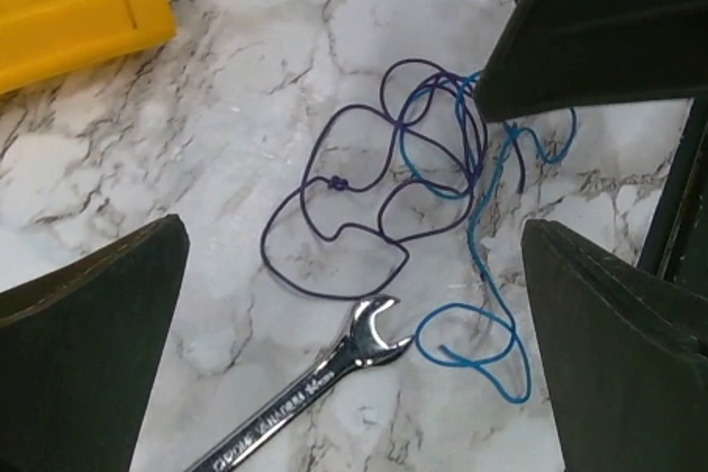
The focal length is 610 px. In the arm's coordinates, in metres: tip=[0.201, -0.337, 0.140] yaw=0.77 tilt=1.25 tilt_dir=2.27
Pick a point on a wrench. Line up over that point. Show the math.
Wrench: pixel (360, 349)
Spot straight below the gripper: (311, 306)
Gap right in the image ≈ 0.021 m
Gap up in the image ≈ -0.018 m
Image right, in the arm's axes = (cos(yaw), sin(yaw)) = (cos(0.77), sin(0.77)) = (0.718, 0.696)
Image up, in the arm's axes = (-sin(yaw), cos(yaw)) = (-0.696, 0.718)
Move = gap right × image right + gap up × image up = 0.021 × (0.718, 0.696) + (-0.018) × (-0.696, 0.718) = (0.028, 0.002) m
Goal = tip + move = (0.201, -0.337) + (0.028, 0.002) = (0.229, -0.335) m
Length of the move = √(0.028² + 0.002²) = 0.028 m
Lined up before moving (within 0.02 m)? 0.028 ≥ 0.02, so no
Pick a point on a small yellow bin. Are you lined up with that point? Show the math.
Small yellow bin: pixel (33, 32)
Spot straight below the gripper: (311, 306)
Gap right in the image ≈ -0.115 m
Gap up in the image ≈ 0.093 m
Image right, in the arm's axes = (cos(yaw), sin(yaw)) = (cos(0.77), sin(0.77)) = (0.718, 0.696)
Image up, in the arm's axes = (-sin(yaw), cos(yaw)) = (-0.696, 0.718)
Move = gap right × image right + gap up × image up = -0.115 × (0.718, 0.696) + 0.093 × (-0.696, 0.718) = (-0.147, -0.013) m
Goal = tip + move = (0.201, -0.337) + (-0.147, -0.013) = (0.054, -0.350) m
Length of the move = √((-0.147)² + (-0.013)²) = 0.148 m
Lined up (within 0.02 m)? 0.148 ≥ 0.02, so no
